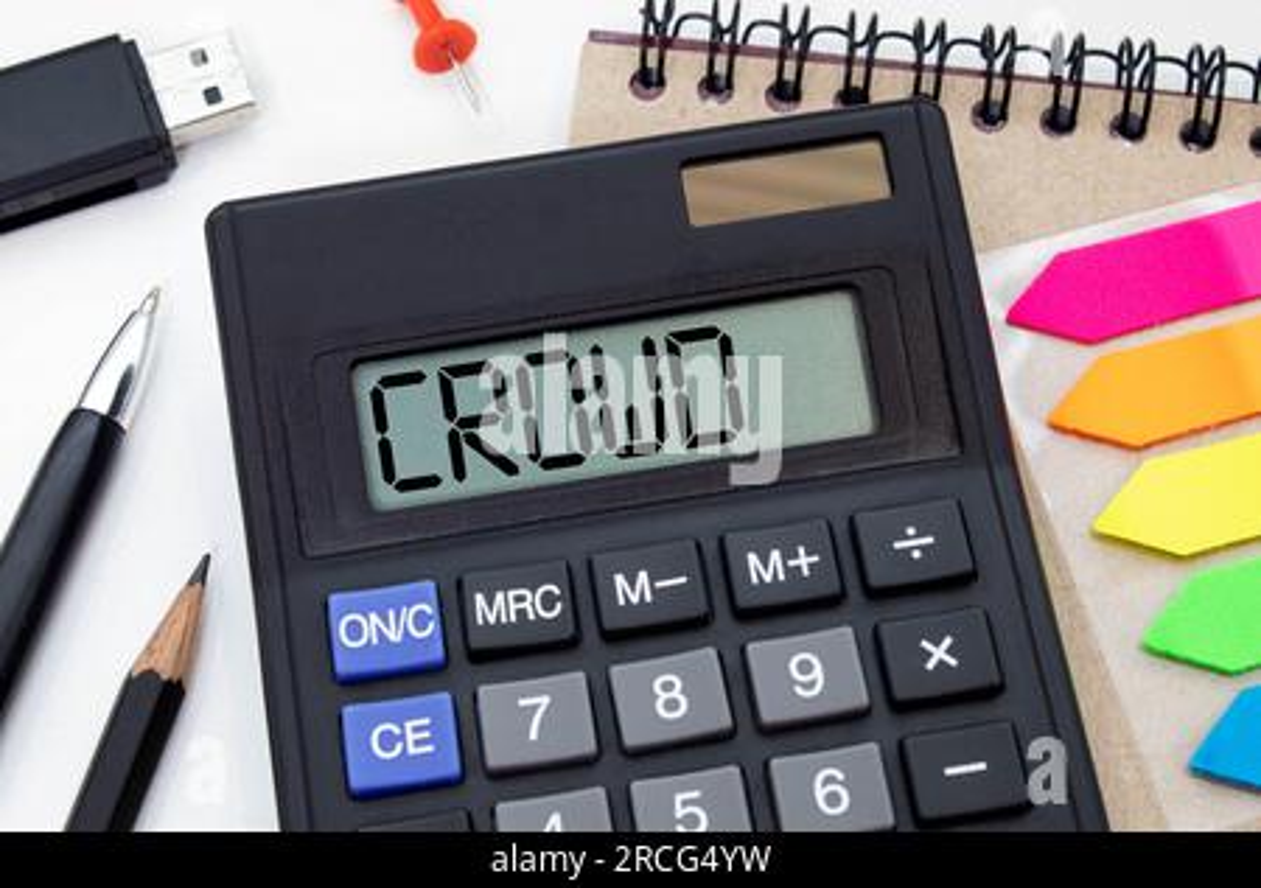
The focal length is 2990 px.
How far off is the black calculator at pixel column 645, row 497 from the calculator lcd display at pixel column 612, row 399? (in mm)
13mm
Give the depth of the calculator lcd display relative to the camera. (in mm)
382mm
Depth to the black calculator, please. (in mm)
379mm
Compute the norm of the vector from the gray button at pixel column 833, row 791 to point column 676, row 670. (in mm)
24mm
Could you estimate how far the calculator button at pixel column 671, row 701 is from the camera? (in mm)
367mm
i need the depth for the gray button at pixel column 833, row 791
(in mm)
363mm
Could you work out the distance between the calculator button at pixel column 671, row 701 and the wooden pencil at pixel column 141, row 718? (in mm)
71mm
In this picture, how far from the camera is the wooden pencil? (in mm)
387mm
